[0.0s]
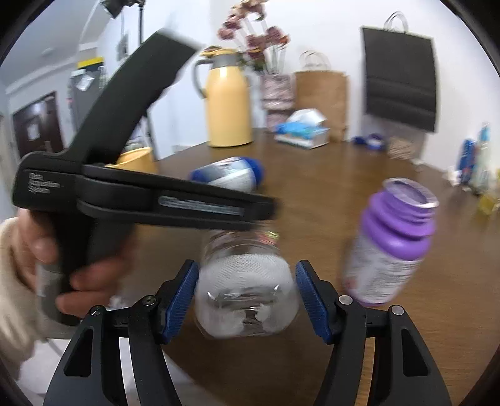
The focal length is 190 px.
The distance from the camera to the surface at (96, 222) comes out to 65 millimeters.
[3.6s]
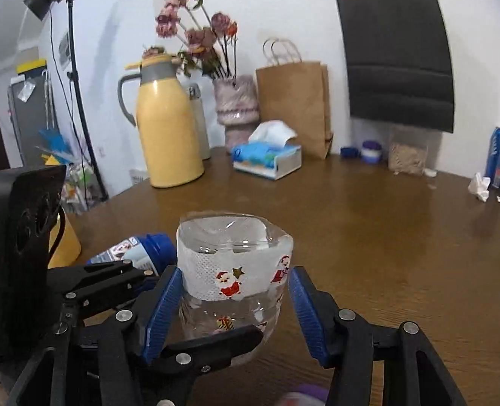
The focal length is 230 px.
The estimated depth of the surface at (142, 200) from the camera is 474 millimeters.
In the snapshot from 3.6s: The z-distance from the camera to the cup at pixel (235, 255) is 104 millimeters.
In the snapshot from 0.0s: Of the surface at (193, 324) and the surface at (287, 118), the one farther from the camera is the surface at (287, 118).
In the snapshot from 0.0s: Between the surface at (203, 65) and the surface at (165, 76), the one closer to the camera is the surface at (165, 76).
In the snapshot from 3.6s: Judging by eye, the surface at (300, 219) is 348 millimeters from the camera.
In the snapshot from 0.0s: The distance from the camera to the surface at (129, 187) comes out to 60 millimeters.
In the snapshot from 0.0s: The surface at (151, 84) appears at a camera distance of 66 millimeters.
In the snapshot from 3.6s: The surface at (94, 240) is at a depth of 342 millimeters.
